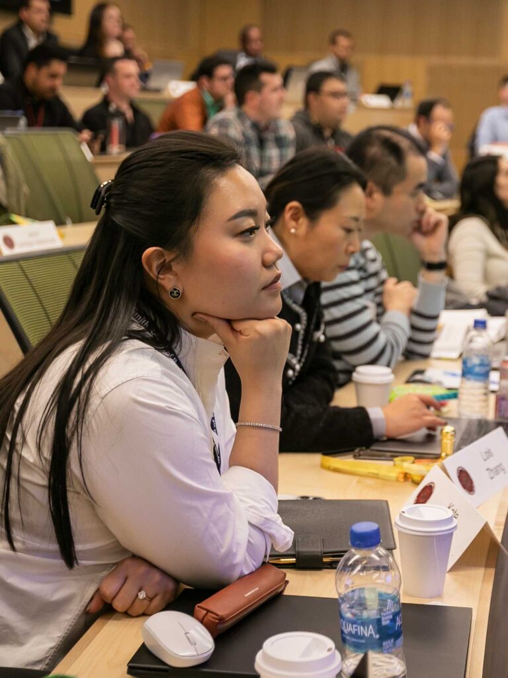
Q1. is the clear plastic water bottle located at [475, 373] more distant from the lens than the black notebook located at [328, 529]
(Y/N)
A1. Y.

Q2. Measure how far the disposable coffee cup located at [424, 547] and the black notebook located at [328, 529] are from each other. Answer in m.
A2. Roughly 0.20 m.

Q3. Between point [202, 371] and the name tent card located at [454, 502], what's the distance? Answer in m.
A3. Roughly 0.38 m.

Q4. Find the depth of the disposable coffee cup located at [424, 547]. Answer in m.
A4. Roughly 1.77 m.

Q5. Report the depth value at the lanyard with text located at [180, 365]. Answer in m.
A5. Roughly 1.82 m.

Q6. Identify whichever of point [240, 563] and point [465, 458] lies farther from the camera.
A6. Point [465, 458].

Q7. From this vantage point, how far off is the name tent card located at [454, 502]? Answer in m.
A7. Roughly 1.89 m.

Q8. Report the point-to-point distance between the lanyard with text located at [180, 365] and the clear plastic water bottle located at [475, 373]. Answer in m.
A8. Roughly 0.91 m.

